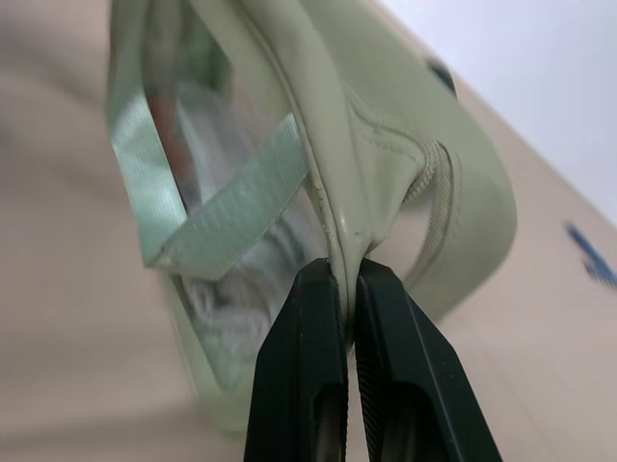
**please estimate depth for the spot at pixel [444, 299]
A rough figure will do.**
About 119 millimeters.

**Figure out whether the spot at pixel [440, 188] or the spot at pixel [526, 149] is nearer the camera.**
The spot at pixel [440, 188].

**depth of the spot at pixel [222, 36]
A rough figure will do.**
About 112 millimeters.

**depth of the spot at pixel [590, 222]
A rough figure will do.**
About 503 millimeters.

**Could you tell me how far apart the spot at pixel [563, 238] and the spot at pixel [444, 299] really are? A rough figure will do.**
About 413 millimeters.

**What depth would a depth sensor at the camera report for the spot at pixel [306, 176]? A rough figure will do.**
About 98 millimeters.

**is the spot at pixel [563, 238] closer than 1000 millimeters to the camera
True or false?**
True.

